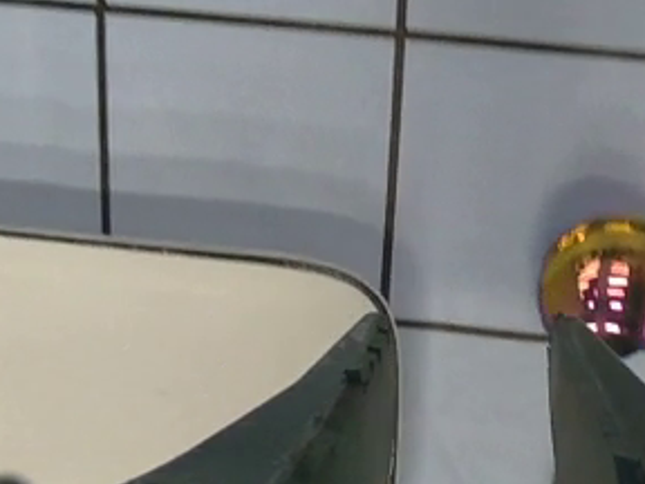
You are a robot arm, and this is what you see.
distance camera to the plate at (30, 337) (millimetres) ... 276
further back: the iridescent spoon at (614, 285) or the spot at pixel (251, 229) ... spot at pixel (251, 229)
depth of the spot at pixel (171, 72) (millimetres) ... 252
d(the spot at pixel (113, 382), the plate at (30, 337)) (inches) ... 1.1
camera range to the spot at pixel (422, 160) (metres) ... 0.242
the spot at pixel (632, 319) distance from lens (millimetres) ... 215
